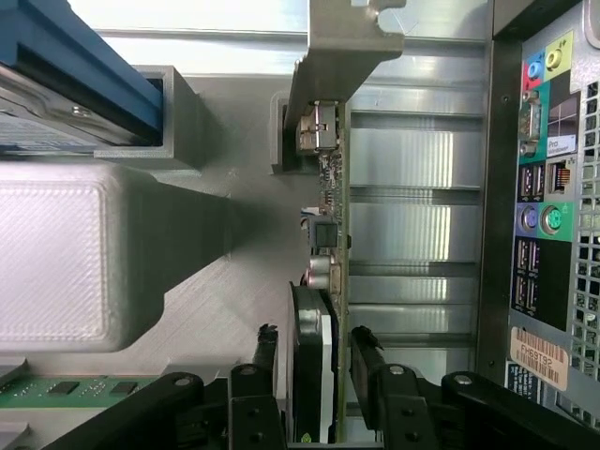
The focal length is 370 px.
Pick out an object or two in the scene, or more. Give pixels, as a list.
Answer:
- gpu (333, 211)

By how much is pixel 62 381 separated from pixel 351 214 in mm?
173

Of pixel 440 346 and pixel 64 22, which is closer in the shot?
pixel 64 22

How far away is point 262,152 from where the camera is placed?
0.628ft

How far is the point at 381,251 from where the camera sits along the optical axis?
0.659ft

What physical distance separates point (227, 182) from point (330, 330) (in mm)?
103

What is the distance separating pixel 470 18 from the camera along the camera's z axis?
19.4 centimetres

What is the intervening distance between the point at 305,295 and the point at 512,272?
0.12 meters

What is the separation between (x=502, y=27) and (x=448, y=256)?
114mm

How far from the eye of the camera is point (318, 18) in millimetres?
70

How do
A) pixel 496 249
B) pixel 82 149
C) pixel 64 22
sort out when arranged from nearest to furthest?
pixel 64 22 → pixel 82 149 → pixel 496 249

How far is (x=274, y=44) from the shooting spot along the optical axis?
0.19 metres

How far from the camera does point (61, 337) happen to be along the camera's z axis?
0.05 meters

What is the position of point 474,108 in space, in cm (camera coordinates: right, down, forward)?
(9.4, -6.5, 19.7)

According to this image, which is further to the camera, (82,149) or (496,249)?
(496,249)

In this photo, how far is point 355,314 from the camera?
203 millimetres

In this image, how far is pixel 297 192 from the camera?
19.3 cm

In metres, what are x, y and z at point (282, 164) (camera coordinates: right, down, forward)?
(-0.007, -0.028, 0.161)
